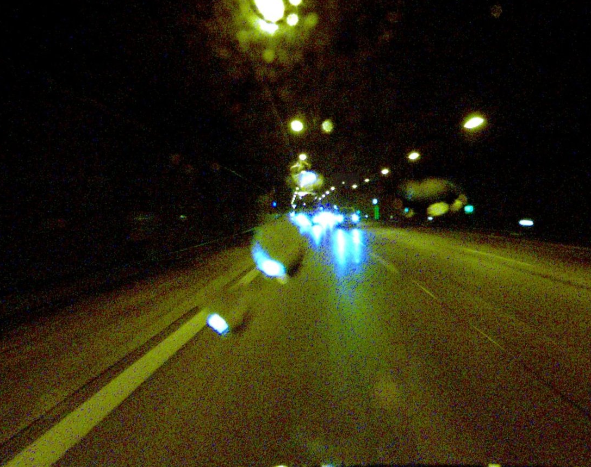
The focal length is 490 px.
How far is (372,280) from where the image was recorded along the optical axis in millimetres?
11486

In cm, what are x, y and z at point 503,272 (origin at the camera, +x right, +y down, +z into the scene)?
(512, 94, 1187)

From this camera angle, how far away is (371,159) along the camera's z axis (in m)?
32.4

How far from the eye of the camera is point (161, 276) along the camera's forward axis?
14031mm

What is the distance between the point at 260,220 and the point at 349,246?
27902mm

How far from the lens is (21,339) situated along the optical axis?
737 centimetres

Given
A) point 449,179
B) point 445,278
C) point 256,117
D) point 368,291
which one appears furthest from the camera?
point 449,179

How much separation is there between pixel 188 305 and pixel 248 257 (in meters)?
9.62

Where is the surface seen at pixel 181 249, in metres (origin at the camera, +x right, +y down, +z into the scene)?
(-4.45, 0.60, 19.81)

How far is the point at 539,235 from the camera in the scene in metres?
22.8

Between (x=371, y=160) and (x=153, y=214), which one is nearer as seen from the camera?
(x=153, y=214)

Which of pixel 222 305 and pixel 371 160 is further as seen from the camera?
pixel 371 160

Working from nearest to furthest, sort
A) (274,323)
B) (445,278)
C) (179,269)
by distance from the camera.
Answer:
(274,323) < (445,278) < (179,269)

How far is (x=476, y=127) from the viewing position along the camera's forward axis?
773 inches

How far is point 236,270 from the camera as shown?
14938 millimetres

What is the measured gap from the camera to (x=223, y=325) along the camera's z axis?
7668mm

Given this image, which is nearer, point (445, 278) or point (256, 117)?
point (445, 278)

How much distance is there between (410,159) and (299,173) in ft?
51.4

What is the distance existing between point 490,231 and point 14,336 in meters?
25.3

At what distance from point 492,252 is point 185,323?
12.3 metres

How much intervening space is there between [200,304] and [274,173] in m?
37.0

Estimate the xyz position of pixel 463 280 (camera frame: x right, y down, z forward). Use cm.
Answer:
(378, 104, 1092)

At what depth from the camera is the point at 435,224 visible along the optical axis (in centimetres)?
4053
